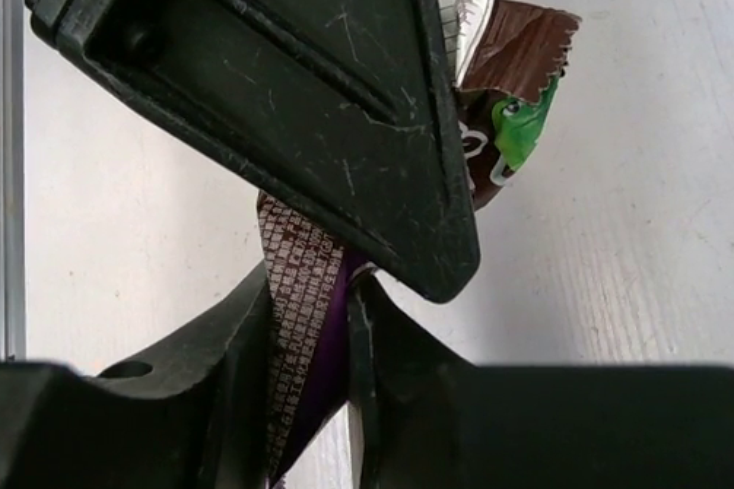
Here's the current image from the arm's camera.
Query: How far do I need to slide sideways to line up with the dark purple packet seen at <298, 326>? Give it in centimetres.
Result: Left: 0.2 cm.
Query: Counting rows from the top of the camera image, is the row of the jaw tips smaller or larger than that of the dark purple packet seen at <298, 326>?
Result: Smaller.
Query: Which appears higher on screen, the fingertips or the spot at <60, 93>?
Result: The spot at <60, 93>.
